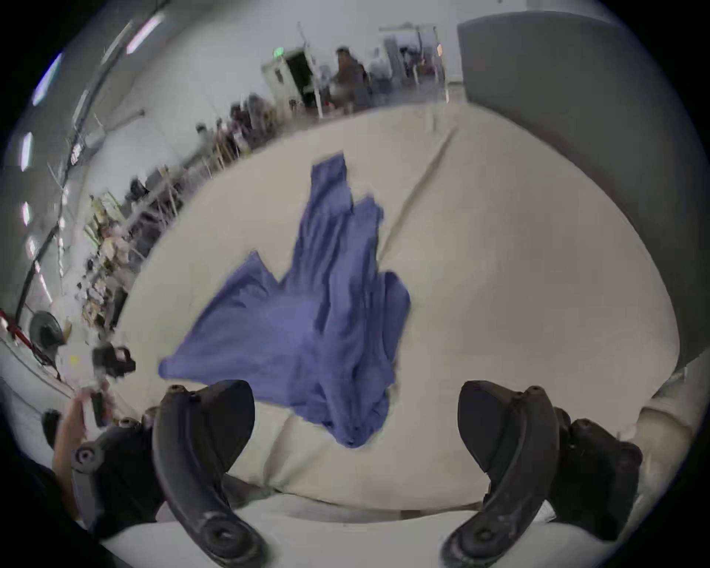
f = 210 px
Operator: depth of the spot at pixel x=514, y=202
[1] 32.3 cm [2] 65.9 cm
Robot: 1
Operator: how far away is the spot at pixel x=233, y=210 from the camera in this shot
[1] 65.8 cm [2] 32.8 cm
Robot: 1
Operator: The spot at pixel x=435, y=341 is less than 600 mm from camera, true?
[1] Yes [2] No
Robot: 1
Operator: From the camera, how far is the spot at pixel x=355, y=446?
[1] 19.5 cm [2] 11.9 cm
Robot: 1
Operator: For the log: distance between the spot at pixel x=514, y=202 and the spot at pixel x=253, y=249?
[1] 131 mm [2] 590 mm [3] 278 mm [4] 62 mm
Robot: 2
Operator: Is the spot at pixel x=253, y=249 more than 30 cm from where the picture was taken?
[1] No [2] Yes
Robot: 2
